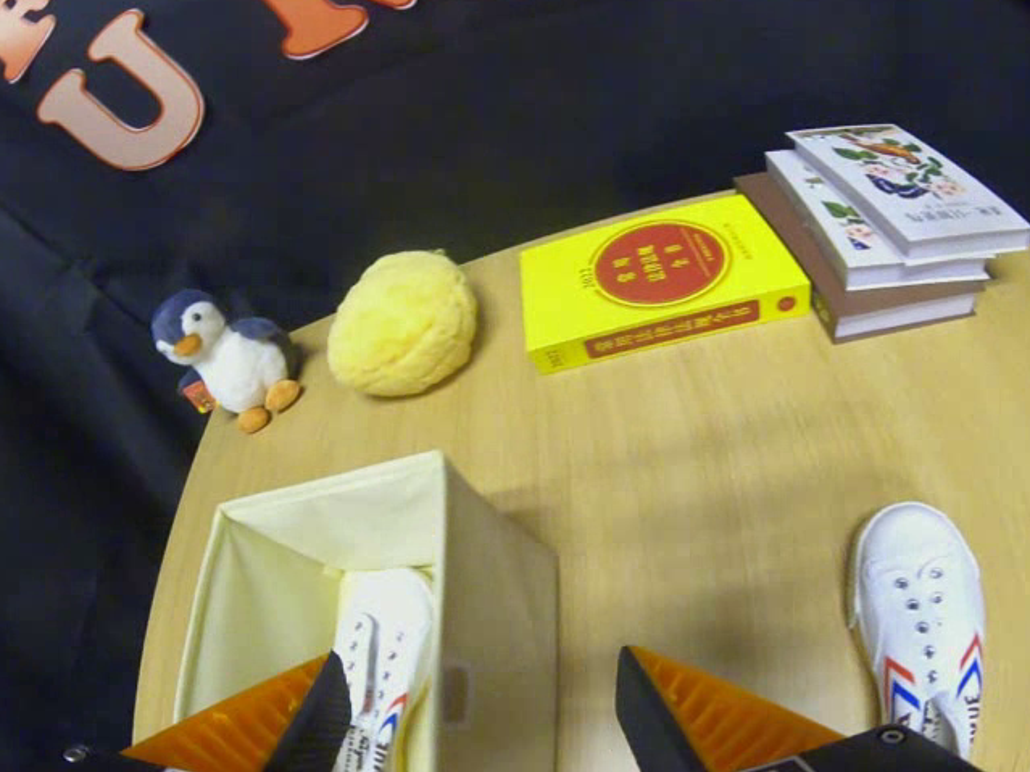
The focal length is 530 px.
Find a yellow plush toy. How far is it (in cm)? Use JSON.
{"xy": [403, 324], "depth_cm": 49.3}
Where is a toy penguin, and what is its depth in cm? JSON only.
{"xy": [239, 352], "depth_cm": 62.6}
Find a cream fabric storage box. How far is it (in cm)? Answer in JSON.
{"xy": [397, 513], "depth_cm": 32.9}
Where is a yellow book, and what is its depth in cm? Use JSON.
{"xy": [684, 271], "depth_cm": 45.4}
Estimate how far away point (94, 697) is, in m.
0.693
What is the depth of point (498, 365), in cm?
54.6
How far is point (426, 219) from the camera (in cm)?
71.0
